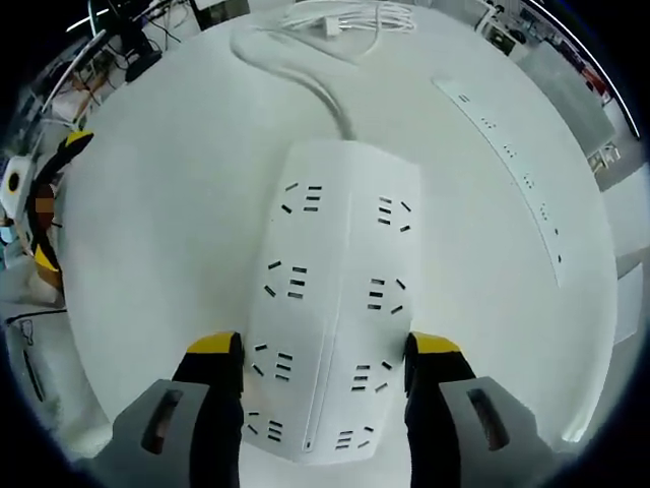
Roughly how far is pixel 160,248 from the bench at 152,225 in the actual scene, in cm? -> About 2.6 centimeters, straight-line.
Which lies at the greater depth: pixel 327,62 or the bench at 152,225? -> It's pixel 327,62.
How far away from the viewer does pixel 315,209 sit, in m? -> About 0.123 meters.
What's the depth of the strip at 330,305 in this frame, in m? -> 0.108 meters, roughly.
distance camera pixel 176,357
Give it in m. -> Its depth is about 0.122 meters.
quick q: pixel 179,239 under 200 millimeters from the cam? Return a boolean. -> true
